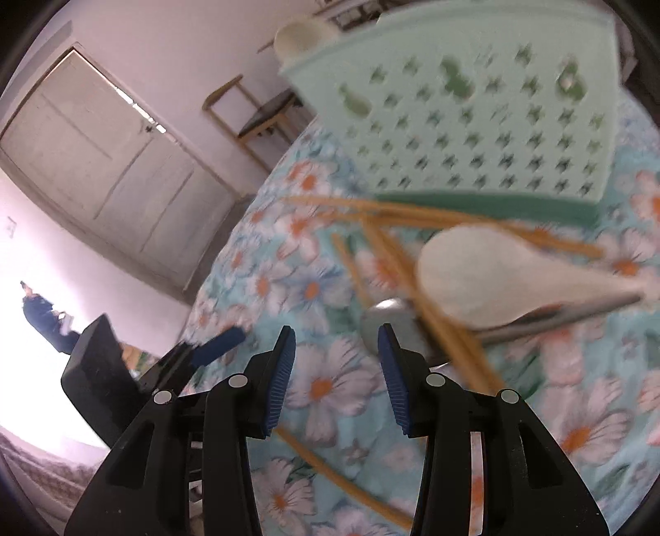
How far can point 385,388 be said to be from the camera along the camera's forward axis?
5.46 inches

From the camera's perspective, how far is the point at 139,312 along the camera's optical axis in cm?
106.8

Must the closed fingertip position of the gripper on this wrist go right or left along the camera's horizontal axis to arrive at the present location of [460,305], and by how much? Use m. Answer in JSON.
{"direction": "right", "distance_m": 0.071}

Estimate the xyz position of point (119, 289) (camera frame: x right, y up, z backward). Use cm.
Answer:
(-113.4, -9.3, -95.5)

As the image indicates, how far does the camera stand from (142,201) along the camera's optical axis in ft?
3.998

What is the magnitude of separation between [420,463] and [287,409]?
0.340 ft

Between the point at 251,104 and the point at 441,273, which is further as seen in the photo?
the point at 251,104

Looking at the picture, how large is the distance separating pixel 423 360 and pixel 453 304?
63 millimetres

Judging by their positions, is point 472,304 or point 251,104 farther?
point 251,104

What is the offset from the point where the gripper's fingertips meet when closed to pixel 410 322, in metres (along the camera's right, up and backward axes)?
(0.044, 0.005, -0.020)

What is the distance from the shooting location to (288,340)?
107 millimetres

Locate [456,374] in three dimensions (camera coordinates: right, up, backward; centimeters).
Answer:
(6.7, -5.7, -12.1)

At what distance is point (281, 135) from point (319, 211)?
1.629 metres

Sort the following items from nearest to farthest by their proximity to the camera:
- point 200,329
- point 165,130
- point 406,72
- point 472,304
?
point 406,72
point 472,304
point 200,329
point 165,130

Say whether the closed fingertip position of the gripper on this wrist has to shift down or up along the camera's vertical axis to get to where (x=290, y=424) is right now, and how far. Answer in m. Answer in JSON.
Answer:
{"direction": "down", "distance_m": 0.076}

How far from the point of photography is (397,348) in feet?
0.318

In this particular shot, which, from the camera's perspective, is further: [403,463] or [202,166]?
[202,166]

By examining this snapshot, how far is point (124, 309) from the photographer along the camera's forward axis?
993mm

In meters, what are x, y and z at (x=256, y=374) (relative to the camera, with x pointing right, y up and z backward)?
(-0.029, -0.037, -0.082)

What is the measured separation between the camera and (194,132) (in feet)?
3.913

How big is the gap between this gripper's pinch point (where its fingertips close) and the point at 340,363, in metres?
0.042

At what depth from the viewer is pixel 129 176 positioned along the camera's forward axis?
1111 millimetres

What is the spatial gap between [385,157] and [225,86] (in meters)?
1.613

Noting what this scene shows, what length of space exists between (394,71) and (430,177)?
3.32 inches

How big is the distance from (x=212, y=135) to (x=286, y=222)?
146.2cm

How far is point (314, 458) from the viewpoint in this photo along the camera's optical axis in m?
0.135

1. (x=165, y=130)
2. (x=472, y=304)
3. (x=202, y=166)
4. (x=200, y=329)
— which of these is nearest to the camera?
(x=472, y=304)
